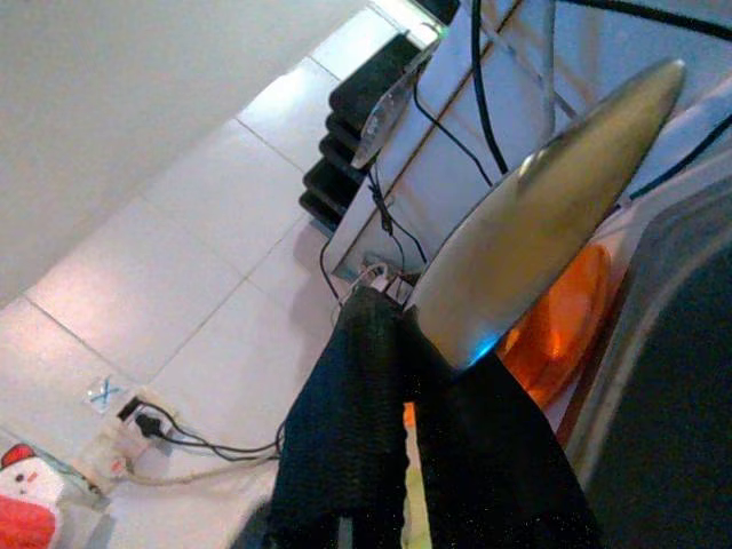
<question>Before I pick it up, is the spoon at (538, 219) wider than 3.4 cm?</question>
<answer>No</answer>
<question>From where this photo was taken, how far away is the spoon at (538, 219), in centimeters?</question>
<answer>6.5 cm</answer>
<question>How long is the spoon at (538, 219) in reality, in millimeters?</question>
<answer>55 mm</answer>
